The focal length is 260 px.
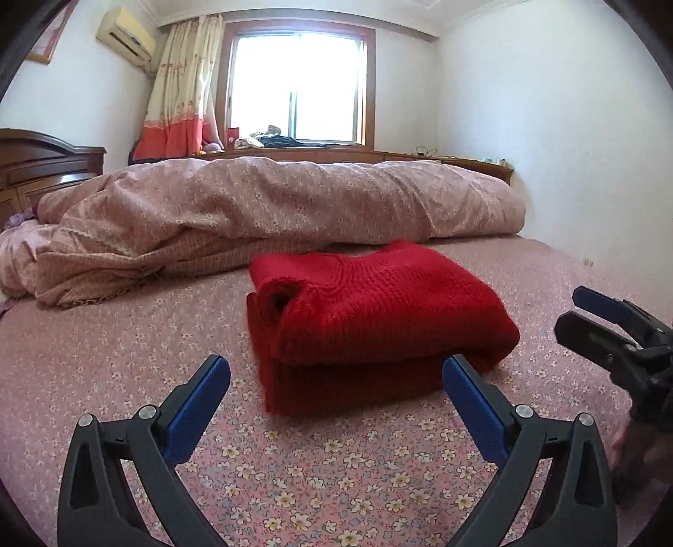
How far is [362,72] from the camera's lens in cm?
204.9

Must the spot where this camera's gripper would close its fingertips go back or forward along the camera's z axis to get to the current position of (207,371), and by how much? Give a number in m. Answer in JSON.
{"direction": "back", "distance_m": 0.039}

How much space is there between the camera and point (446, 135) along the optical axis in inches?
87.00

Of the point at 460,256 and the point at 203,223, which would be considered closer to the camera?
the point at 203,223

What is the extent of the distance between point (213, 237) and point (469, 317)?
1.157 feet

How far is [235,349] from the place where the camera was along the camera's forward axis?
0.785ft

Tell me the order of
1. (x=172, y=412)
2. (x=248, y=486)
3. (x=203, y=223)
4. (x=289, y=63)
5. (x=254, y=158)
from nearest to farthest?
(x=172, y=412)
(x=248, y=486)
(x=203, y=223)
(x=254, y=158)
(x=289, y=63)

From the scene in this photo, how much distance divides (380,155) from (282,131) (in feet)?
3.339

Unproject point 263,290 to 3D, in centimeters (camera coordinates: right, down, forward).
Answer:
(-4.7, 0.5, 15.9)

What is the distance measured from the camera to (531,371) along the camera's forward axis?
195 millimetres

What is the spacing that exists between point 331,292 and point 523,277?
0.417m

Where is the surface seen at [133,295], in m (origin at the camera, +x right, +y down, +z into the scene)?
(-0.320, 0.019, 0.313)

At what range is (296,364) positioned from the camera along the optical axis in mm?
147

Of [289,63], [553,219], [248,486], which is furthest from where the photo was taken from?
[289,63]

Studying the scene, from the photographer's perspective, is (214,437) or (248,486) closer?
(248,486)

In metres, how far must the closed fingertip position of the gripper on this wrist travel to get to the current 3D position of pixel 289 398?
0.061

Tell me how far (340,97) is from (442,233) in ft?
8.124

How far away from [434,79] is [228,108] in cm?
225.1

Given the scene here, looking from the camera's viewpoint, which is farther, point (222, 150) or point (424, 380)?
point (222, 150)

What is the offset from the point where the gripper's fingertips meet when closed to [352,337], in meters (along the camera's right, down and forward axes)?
(0.009, -0.003, 0.020)

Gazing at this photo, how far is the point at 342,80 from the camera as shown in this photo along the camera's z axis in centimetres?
211.3

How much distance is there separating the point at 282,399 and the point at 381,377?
0.233ft

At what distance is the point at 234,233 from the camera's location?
0.365m

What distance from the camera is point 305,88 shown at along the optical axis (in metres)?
2.094

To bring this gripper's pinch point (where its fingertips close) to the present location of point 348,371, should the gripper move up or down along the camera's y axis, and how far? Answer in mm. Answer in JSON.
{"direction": "down", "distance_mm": 25}

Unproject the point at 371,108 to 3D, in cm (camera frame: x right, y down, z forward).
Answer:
(34.5, -178.8, 220.9)

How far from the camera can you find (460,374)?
9.3 centimetres
